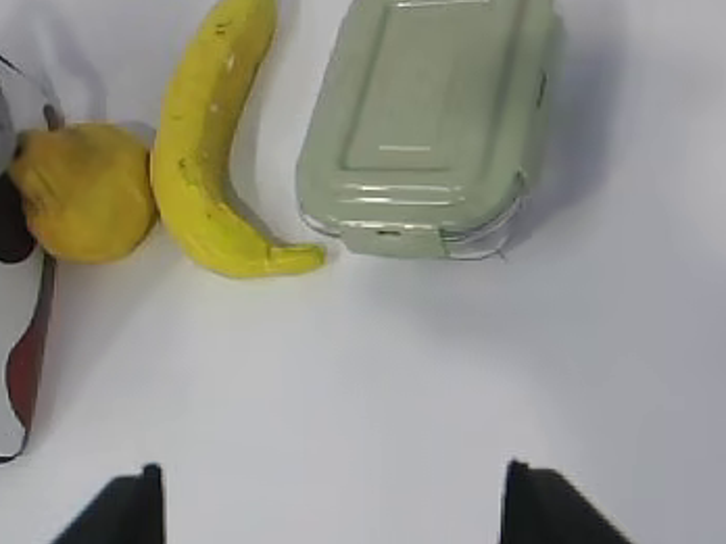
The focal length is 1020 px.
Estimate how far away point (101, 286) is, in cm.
54.0
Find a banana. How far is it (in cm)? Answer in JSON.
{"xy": [218, 67], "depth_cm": 53.6}
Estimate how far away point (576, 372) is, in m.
0.429
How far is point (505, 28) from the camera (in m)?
0.446
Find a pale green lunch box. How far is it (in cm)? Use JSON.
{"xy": [422, 155], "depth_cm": 43.2}
